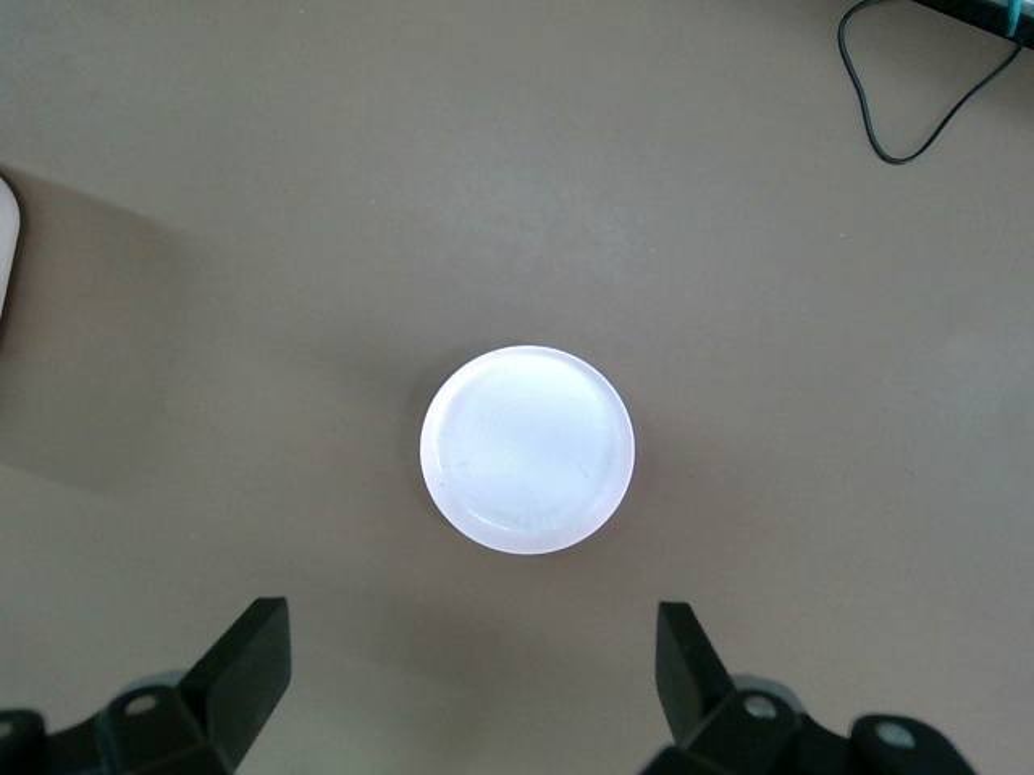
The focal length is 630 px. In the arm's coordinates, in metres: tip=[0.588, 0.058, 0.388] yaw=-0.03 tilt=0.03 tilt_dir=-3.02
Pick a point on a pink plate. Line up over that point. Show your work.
Pink plate: pixel (529, 449)
Spot straight below the gripper: (517, 404)
Offset right in the picture ≈ 0.009 m
Offset up in the picture ≈ -0.041 m
Picture right, in the arm's axes = (cos(yaw), sin(yaw)) = (cos(-0.03), sin(-0.03)) = (1.000, -0.030)
Picture up, in the arm's axes = (-sin(yaw), cos(yaw)) = (0.030, 1.000)
Move = offset right * picture right + offset up * picture up = 0.009 * (1.000, -0.030) + (-0.041) * (0.030, 1.000) = (0.008, -0.041) m
Target = tip + move = (0.588, 0.058) + (0.008, -0.041) = (0.596, 0.017) m
Distance to move = sqrt(0.008^2 + (-0.041)^2) = 0.042 m
Lined up before the move (within 0.02 m)? 0.042 >= 0.02, so no
